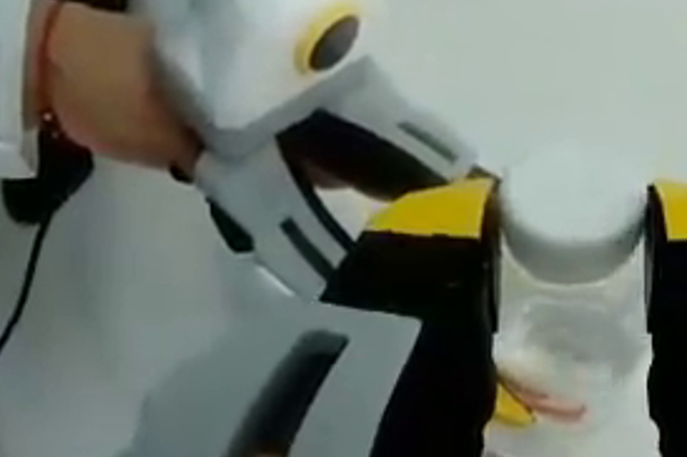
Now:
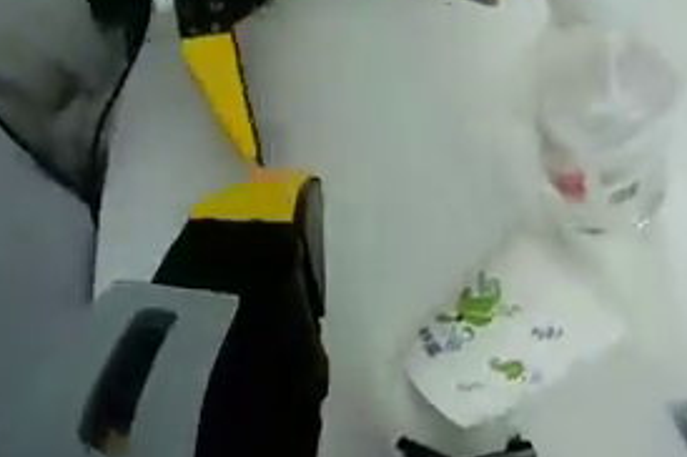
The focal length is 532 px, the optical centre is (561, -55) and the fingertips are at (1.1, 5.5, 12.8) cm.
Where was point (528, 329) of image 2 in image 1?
out of view
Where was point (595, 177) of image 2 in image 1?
[594, 404]
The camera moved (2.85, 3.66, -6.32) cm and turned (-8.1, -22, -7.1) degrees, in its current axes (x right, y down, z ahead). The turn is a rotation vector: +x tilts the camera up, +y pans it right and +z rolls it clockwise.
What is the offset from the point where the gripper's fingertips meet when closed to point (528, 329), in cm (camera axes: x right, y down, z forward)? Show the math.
Same point in image 1: out of view, so can't triangulate
Depth ≈ 16.4 cm
Right of the camera ≈ -1.2 cm
Down from the camera ≈ 14.7 cm
Offset = (right, down, depth) − fingertips = (-1.2, 14.7, 16.4) − (1.1, 5.5, 12.8) = (-2.3, 9.2, 3.6) cm
Between the fingers? no
